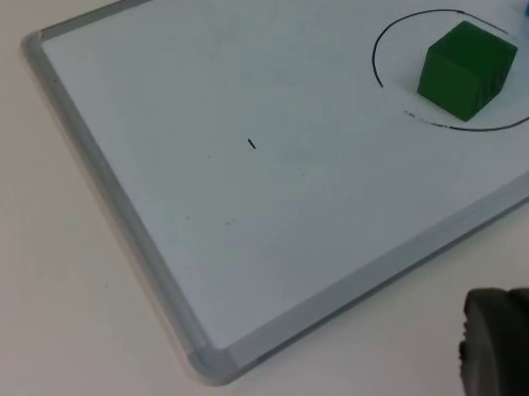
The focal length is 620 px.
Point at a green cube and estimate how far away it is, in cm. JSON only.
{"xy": [468, 63], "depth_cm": 48.4}
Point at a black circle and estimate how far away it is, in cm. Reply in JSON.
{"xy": [436, 10], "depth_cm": 60.4}
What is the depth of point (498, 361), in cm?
9.3
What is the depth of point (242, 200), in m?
0.471
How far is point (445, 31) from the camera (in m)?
0.585
